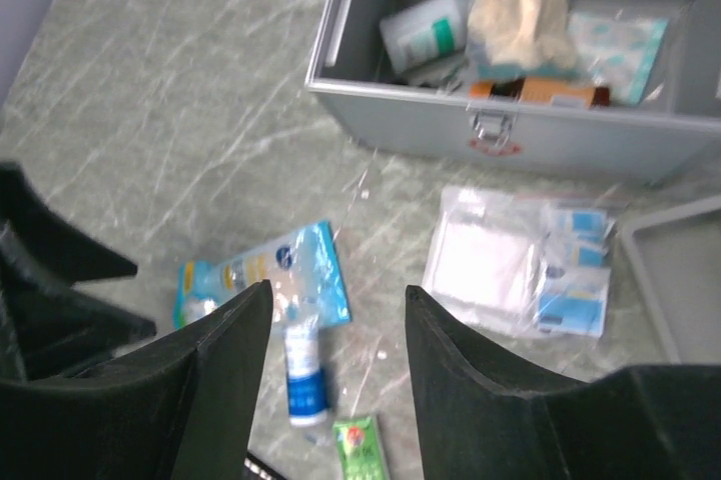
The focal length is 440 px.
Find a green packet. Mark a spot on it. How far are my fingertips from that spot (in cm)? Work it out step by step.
Where the fingertips would meet: at (335, 292), depth ≈ 14.9 cm
Green packet: at (361, 455), depth ≈ 34.4 cm
Ahead = object depth - fingertip depth = 34.4 - 14.9 = 19.5 cm
Right of the fingertips ≈ 1.3 cm
Down from the fingertips ≈ 15.5 cm
Straight-line distance = √(ahead² + right² + down²) = √(19.5² + 1.3² + 15.5²) = 24.9 cm
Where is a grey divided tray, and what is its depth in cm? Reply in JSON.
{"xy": [696, 245], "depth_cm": 31.4}
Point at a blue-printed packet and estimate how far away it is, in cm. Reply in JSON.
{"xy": [295, 260], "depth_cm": 39.6}
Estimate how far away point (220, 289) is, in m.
0.406
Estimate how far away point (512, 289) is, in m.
0.333
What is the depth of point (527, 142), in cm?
29.8
